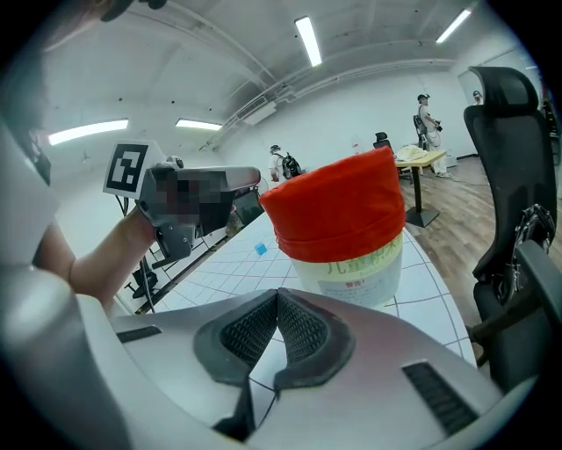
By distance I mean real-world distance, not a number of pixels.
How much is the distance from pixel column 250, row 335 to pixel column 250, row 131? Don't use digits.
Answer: four hundred eighty-three centimetres
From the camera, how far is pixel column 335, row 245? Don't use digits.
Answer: eleven centimetres
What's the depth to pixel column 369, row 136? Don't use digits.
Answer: two hundred fifty-seven centimetres
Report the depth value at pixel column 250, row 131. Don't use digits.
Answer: three hundred seventy-four centimetres
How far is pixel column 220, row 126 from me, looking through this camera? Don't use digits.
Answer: two hundred seventy-seven centimetres
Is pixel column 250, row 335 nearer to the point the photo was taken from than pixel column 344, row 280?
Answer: yes
